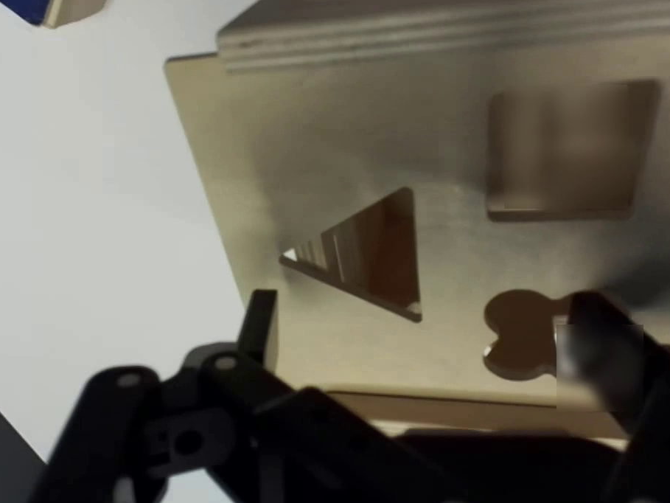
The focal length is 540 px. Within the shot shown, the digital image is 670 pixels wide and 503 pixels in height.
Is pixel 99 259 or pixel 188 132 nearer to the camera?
pixel 188 132

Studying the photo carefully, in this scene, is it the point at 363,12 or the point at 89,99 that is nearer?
the point at 363,12

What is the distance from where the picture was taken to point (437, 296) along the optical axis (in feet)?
0.541

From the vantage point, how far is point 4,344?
0.454 meters

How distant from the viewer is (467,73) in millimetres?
121

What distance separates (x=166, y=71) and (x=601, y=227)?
11.8 centimetres

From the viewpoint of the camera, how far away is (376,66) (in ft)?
0.404

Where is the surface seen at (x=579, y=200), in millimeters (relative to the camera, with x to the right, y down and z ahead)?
(62, -13, 139)

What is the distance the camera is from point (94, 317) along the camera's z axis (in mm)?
407

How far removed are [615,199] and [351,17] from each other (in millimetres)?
79

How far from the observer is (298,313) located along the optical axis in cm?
18.2

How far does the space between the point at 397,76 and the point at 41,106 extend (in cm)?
25.5

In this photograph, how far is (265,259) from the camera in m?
0.171

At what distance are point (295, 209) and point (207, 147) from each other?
1.19 inches

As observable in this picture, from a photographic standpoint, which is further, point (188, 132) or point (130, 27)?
point (130, 27)

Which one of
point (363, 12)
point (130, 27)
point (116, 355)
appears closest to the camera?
point (363, 12)

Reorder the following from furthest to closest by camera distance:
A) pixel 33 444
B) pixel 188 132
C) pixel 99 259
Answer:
pixel 33 444, pixel 99 259, pixel 188 132

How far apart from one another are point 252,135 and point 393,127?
3.7 cm

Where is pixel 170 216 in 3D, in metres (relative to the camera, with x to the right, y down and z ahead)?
(-0.102, -0.022, 0.333)

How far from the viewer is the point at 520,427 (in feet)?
0.593

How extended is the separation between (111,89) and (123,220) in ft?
0.291

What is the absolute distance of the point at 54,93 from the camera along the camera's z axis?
11.51 inches

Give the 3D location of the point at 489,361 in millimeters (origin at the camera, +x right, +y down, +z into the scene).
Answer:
(49, 36, 176)
